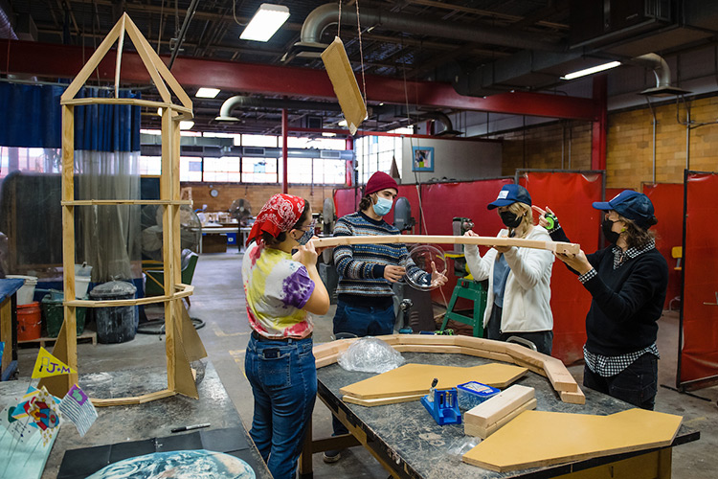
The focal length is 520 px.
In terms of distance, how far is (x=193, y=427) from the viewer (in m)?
1.86

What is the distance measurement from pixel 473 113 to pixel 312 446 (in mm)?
11754

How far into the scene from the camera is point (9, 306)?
4250 millimetres

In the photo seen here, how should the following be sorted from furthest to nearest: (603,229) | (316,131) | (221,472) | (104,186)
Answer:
(316,131) > (104,186) > (603,229) > (221,472)

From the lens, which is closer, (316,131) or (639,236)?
(639,236)

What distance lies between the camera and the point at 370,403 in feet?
6.43

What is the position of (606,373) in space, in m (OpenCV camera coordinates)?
(1.08, 0.58, 2.28)

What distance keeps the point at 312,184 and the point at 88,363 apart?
14762 mm

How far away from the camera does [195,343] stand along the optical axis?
229 cm

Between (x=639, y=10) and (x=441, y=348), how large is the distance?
14.2 feet

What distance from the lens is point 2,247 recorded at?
5629 mm

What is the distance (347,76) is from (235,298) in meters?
6.65

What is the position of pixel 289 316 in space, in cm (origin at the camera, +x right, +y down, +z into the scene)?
(-25, 28, 192)

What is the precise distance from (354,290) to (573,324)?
9.40ft

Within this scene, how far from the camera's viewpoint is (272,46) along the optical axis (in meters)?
9.38

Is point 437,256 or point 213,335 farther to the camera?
point 213,335

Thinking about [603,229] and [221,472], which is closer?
[221,472]

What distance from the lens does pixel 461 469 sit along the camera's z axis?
4.91 feet

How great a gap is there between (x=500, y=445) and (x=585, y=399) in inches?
23.4

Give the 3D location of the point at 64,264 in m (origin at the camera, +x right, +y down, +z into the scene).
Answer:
(-1.16, 0.10, 2.06)

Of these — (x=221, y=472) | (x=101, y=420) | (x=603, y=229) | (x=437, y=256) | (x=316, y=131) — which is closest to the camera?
(x=221, y=472)

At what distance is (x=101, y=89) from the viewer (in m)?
5.84

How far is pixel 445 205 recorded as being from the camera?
7.56 metres
